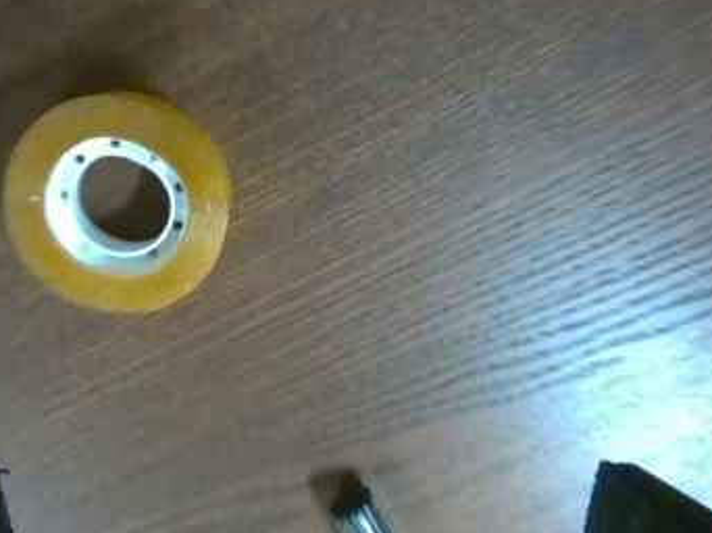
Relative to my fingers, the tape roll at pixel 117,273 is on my left.
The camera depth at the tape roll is 0.174 metres.
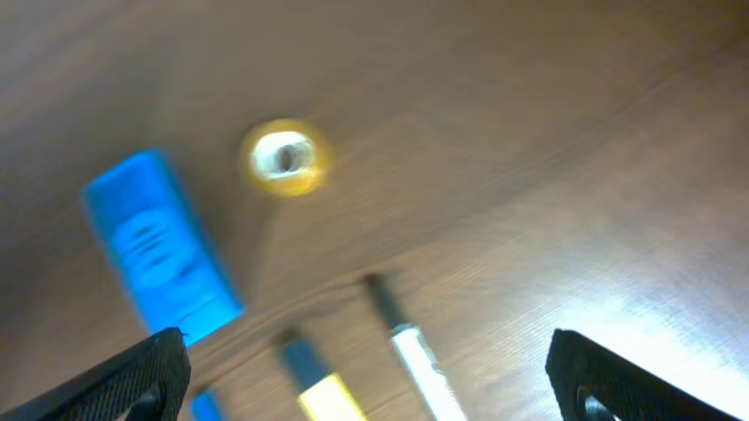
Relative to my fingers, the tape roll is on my left.
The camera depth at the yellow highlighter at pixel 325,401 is 0.257 metres.
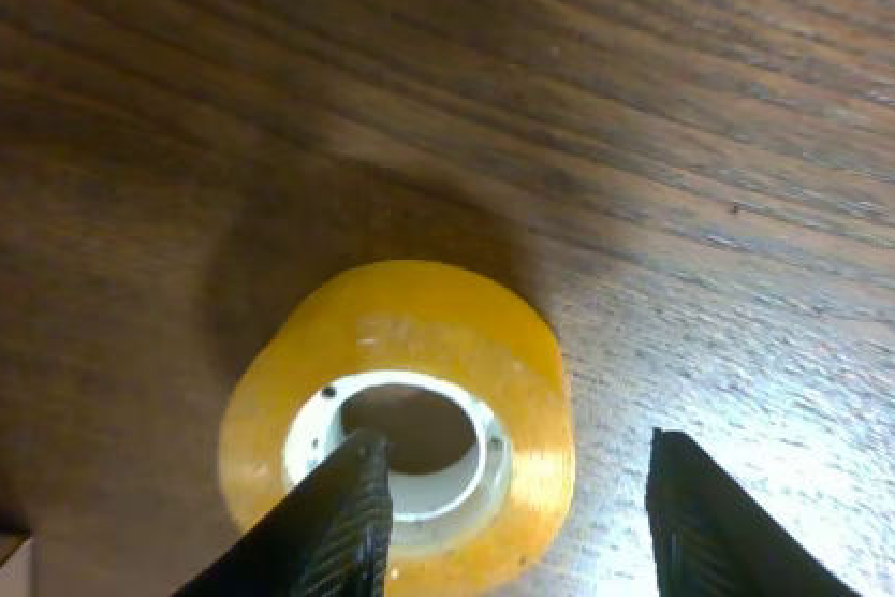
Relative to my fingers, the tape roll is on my left.
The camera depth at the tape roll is 0.101 metres.
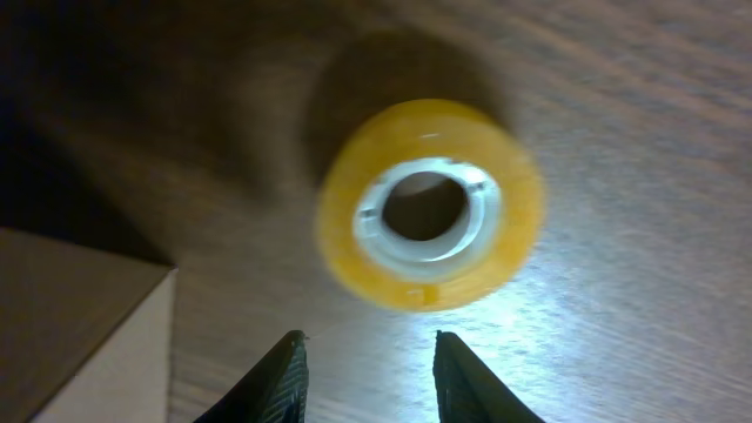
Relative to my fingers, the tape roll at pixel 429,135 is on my right.
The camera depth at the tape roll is 0.095 metres.
